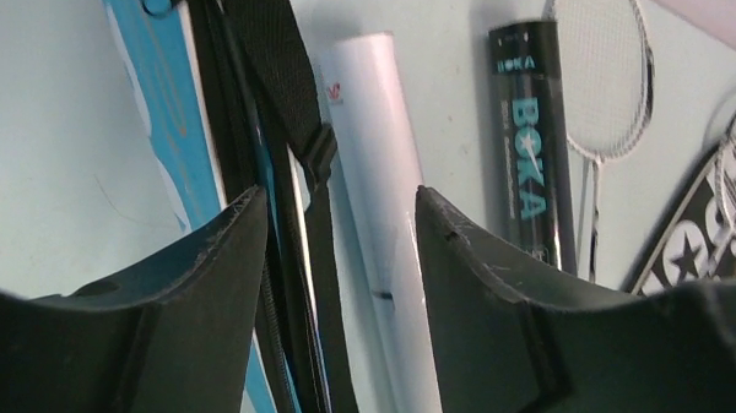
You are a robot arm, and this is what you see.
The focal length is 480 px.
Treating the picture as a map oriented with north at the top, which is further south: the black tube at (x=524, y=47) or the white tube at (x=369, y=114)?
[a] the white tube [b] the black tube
a
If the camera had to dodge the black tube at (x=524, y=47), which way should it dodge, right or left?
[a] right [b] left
b
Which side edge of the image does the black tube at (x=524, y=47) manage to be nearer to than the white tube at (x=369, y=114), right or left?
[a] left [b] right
b
